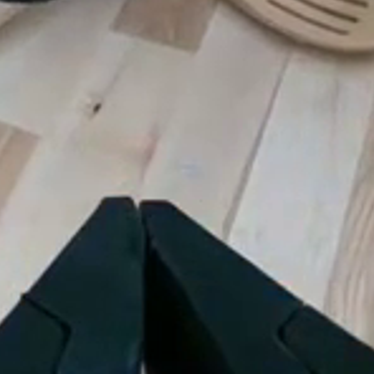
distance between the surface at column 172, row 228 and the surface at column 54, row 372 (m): 0.034
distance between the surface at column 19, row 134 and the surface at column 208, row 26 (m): 0.117
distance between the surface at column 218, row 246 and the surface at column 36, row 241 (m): 0.270
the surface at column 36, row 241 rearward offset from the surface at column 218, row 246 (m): 0.261
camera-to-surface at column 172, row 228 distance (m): 0.095
